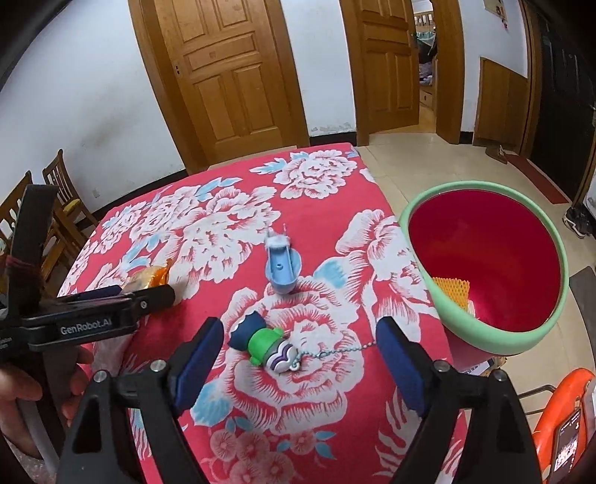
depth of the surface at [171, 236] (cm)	25.3
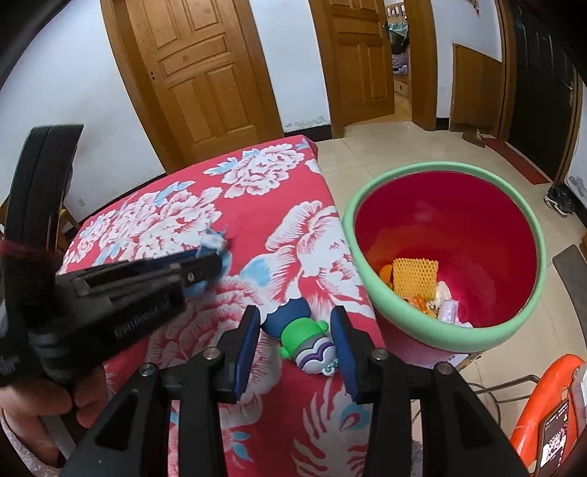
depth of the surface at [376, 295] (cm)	16.2
